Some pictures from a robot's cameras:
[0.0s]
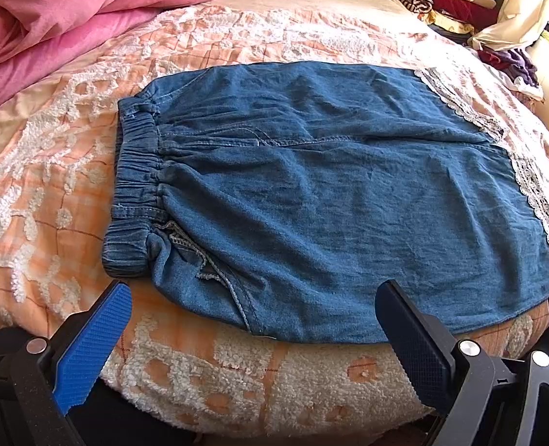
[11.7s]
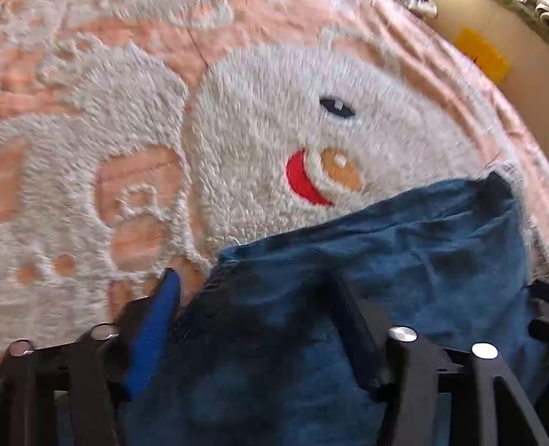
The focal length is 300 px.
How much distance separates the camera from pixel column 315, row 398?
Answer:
About 104 mm
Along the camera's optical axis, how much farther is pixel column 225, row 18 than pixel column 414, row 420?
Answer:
About 189 mm
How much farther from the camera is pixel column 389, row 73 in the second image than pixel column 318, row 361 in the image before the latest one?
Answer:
74 mm
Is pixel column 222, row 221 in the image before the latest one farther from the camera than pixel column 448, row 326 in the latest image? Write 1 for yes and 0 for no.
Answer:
1
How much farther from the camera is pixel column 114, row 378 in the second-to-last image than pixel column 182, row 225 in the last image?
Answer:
32 mm
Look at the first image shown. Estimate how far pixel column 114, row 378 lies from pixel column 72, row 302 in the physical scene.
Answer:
About 64 mm
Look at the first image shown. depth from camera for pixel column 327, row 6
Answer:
About 744 mm
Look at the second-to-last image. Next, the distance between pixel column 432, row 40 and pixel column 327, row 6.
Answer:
About 342 mm
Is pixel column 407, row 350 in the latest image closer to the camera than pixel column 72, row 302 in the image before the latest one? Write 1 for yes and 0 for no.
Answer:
1
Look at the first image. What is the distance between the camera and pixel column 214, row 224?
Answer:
About 203 mm
